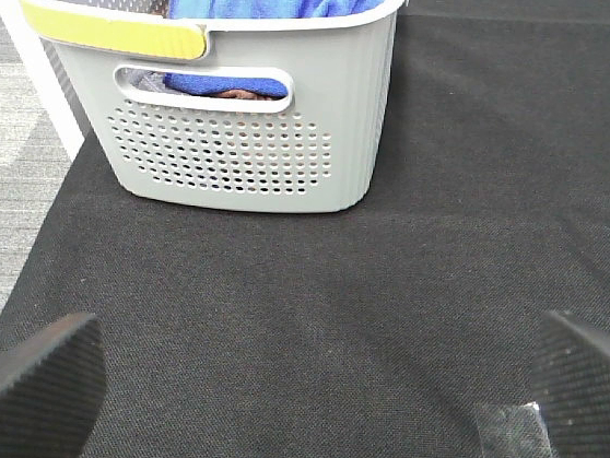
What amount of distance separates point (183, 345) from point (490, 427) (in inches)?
8.46

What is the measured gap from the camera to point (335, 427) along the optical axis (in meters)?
0.354

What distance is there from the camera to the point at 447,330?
394mm

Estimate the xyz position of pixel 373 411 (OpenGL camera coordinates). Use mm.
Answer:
(45, -120, -359)

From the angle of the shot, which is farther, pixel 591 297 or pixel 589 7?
pixel 589 7

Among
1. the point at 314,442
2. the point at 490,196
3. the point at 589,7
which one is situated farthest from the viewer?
the point at 589,7

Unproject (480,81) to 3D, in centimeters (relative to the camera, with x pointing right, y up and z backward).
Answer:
(18.9, 15.9, -57.3)

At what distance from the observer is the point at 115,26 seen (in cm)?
32.5

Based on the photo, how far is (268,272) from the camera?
431mm

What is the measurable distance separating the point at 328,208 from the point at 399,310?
10.7cm

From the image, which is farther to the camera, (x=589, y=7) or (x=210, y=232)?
(x=589, y=7)

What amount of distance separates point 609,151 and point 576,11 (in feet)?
0.832

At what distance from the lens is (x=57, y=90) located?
1.903ft

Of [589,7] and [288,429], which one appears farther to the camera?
[589,7]

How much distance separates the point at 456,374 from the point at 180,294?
211 millimetres

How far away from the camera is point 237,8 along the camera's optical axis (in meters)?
0.514

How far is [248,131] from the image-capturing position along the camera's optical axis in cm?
38.8

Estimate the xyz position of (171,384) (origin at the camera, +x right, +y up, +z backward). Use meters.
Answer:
(-0.091, -0.106, -0.377)

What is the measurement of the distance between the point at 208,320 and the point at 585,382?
331 mm

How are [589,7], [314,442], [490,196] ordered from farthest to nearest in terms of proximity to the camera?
[589,7] → [490,196] → [314,442]

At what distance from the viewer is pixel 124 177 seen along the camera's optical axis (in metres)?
0.459

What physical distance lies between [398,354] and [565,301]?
0.447ft

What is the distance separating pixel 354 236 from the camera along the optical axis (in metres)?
0.450
